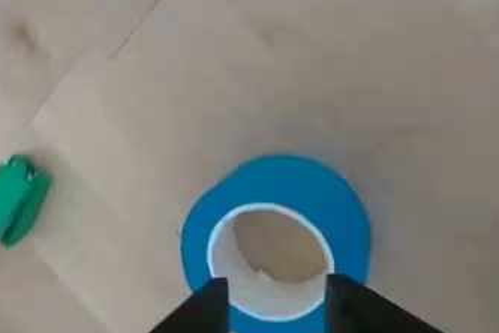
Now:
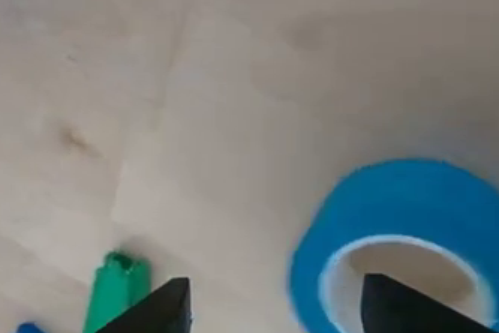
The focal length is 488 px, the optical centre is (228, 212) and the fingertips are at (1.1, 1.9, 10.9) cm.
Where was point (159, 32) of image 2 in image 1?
out of view
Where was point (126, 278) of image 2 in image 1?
[27, 183]
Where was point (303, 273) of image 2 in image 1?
[197, 224]
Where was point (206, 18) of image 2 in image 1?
out of view
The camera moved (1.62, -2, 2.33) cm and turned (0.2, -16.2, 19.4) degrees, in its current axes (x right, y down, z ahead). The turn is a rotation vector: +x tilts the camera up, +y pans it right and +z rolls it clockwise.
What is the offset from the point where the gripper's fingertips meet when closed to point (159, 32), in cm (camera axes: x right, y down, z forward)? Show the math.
Match in image 1: out of view, so can't triangulate
Depth ≈ 14.9 cm
Right of the camera = (x - centre x) × depth / focal length = (159 - 228) × 14.9 / 488 = -2.1 cm
Down from the camera = (y - centre y) × depth / focal length = (32 - 212) × 14.9 / 488 = -5.5 cm
From the fingertips = (right, down, depth) - fingertips = (-2.1, -5.5, 14.9) - (1.1, 1.9, 10.9) = (-3.2, -7.4, 4.0) cm
Would closing now pinch that exact spot? no
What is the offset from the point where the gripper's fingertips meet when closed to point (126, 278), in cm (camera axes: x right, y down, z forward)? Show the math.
Match in image 1: (27, 183)
Lens distortion: small
With the camera's turn undone = (27, 183) rotated by (-0.2, 16.2, -19.4) degrees = (175, 228)
Parallax in y = 228 - 278 = -50 px
Pixels from centre = 228 - 212 = 16 px
Depth = (focal length × move down - pixels from centre × move ahead) / parallax = (488 × (-2) - 16 × 2.33) / (-50) = (-976 - 37.28) / (-50) = -1013.28 / (-50) = 20.3 cm
Right of the camera = (x - centre x) × depth / focal length = (126 - 228) × 20.3 / 488 = -4.2 cm
Down from the camera = (y - centre y) × depth / focal length = (278 - 212) × 20.3 / 488 = 2.7 cm
From the fingertips = (right, down, depth) - fingertips = (-4.2, 2.7, 20.3) - (1.1, 1.9, 10.9) = (-5.3, 0.8, 9.4) cm
Would closing now pinch that exact spot? no
